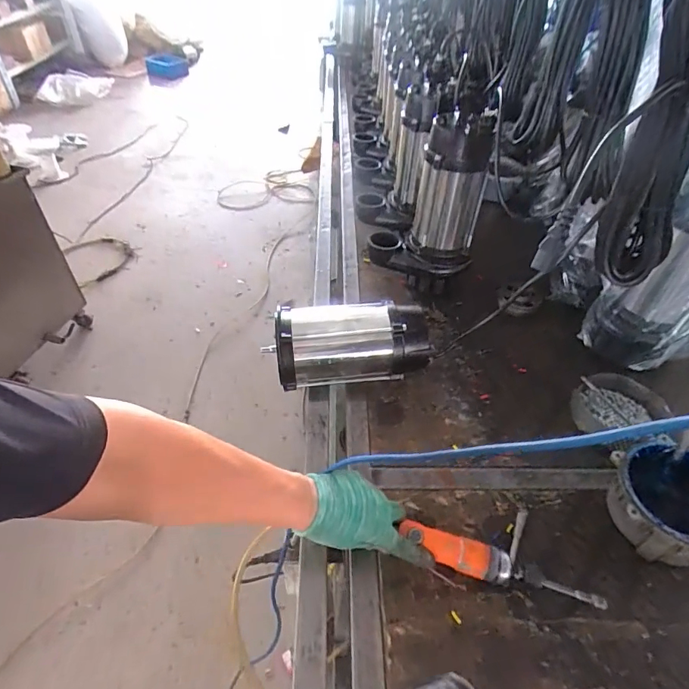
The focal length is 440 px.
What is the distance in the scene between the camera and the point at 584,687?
49.2 cm

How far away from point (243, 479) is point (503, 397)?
1.845 ft

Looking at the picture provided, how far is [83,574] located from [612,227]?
155.7cm

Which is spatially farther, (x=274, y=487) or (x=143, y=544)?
(x=143, y=544)

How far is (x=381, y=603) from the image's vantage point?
1.728 ft

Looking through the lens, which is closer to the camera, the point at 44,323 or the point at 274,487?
the point at 274,487

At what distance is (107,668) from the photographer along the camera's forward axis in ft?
3.869

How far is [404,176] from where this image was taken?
3.500ft

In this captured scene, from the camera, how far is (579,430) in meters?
0.728

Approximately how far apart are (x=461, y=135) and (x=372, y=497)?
609 mm

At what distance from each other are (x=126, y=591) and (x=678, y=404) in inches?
57.41

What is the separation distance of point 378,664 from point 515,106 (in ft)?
3.383

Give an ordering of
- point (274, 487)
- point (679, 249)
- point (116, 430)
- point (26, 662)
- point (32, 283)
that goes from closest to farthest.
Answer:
1. point (116, 430)
2. point (274, 487)
3. point (679, 249)
4. point (26, 662)
5. point (32, 283)

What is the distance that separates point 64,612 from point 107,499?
48.65 inches

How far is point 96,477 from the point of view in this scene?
14.09 inches

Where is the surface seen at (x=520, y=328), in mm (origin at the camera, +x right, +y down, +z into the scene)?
(365, -32, 917)

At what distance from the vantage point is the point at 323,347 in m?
0.737

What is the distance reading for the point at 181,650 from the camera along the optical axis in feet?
3.910

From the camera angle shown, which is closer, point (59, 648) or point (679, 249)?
point (679, 249)

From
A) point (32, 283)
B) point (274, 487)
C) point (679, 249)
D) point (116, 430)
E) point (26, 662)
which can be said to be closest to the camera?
point (116, 430)

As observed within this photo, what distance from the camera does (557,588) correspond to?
1.779 ft

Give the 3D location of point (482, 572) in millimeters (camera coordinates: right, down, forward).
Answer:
(170, 281, 545)

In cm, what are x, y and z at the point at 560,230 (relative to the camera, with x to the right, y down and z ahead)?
(20.0, -10.5, 40.9)
